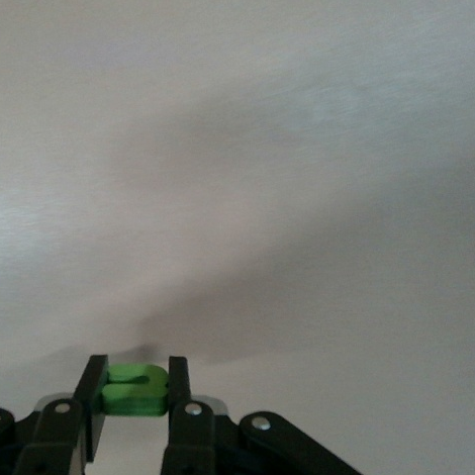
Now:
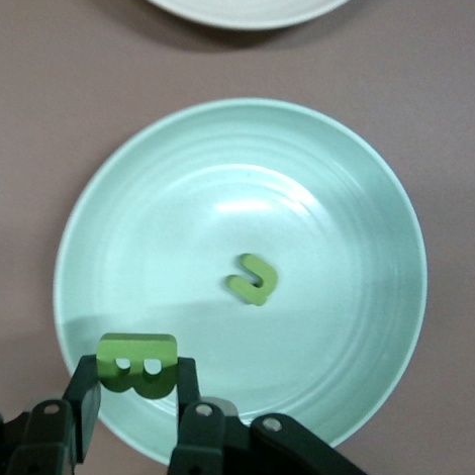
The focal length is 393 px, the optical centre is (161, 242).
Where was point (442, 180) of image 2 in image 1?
out of view
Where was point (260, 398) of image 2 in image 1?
out of view
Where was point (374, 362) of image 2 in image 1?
out of view
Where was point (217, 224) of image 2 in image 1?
out of view
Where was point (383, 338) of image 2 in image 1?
out of view
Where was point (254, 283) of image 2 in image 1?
out of view
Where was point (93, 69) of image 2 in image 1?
out of view
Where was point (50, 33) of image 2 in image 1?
out of view
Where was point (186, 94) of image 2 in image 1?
out of view
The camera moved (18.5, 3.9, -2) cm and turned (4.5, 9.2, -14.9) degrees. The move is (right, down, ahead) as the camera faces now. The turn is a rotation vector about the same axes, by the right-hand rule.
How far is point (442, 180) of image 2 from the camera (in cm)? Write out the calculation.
Match in image 1: out of view, so can't triangulate
Depth by eye ≈ 23.7 cm
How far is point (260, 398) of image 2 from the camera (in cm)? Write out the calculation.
Match in image 1: out of view, so can't triangulate
Depth by eye ≈ 22.9 cm
